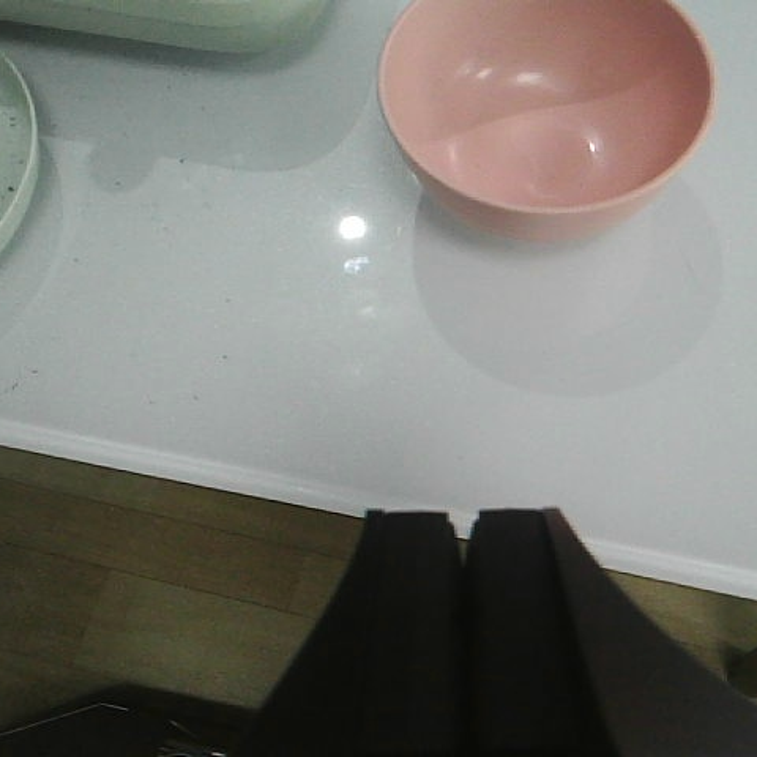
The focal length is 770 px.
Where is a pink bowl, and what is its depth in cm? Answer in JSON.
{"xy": [540, 117], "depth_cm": 36.9}
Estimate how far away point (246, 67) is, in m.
0.392
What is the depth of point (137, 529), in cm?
108.0
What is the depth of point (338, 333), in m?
0.335
